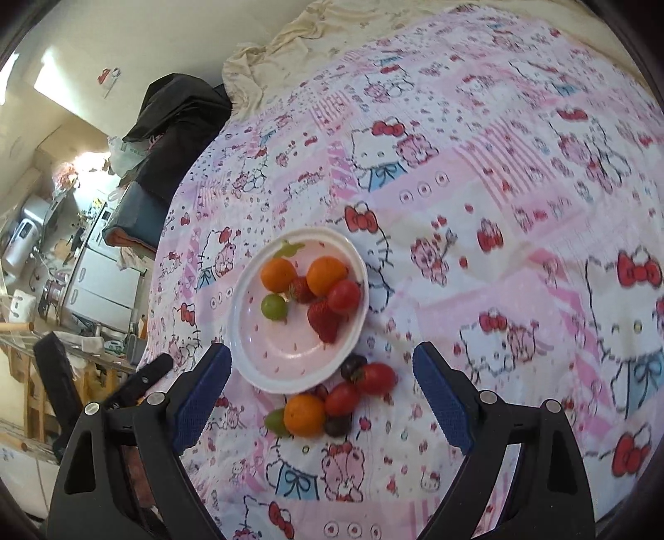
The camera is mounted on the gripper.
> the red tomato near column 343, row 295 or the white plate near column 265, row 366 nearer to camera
the red tomato
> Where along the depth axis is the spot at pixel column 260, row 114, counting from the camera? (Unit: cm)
~69 centimeters
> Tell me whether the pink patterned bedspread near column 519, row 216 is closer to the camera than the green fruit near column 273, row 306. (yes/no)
yes
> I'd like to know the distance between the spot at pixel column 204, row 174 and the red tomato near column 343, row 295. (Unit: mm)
~537 millimeters
